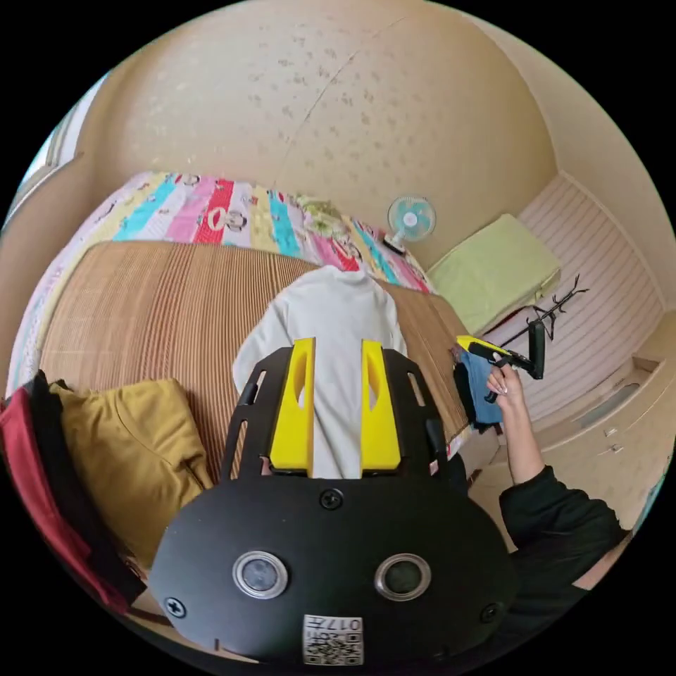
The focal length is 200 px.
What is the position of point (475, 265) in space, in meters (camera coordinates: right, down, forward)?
(1.430, -0.834, 1.703)

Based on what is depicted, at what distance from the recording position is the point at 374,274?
0.990 m

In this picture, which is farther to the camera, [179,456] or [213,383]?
[213,383]

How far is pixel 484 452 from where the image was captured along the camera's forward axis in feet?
5.184

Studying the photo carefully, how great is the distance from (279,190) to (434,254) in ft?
5.372

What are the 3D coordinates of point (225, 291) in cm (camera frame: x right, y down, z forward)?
(-31.5, -14.6, 48.7)

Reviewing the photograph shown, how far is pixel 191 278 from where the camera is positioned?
0.451m

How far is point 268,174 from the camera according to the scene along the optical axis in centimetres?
90.4

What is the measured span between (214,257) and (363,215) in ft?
4.001

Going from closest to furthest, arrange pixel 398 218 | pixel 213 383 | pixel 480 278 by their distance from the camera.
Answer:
pixel 213 383 → pixel 398 218 → pixel 480 278

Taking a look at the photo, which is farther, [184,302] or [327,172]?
[327,172]

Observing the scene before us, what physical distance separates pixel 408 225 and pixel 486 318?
1.238 meters

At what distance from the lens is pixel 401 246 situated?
138.8 centimetres

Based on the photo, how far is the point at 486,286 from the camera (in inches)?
64.54

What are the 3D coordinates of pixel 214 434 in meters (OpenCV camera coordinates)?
(-0.235, 0.169, 0.308)

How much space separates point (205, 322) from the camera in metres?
0.414

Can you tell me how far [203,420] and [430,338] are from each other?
0.944m

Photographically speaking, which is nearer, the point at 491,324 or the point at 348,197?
the point at 348,197

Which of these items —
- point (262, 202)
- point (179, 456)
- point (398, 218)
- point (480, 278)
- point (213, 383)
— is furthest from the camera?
point (480, 278)

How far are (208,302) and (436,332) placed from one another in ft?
3.324

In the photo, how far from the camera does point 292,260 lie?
708 mm

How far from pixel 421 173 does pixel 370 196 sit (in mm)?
448

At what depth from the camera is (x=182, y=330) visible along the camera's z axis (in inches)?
14.67
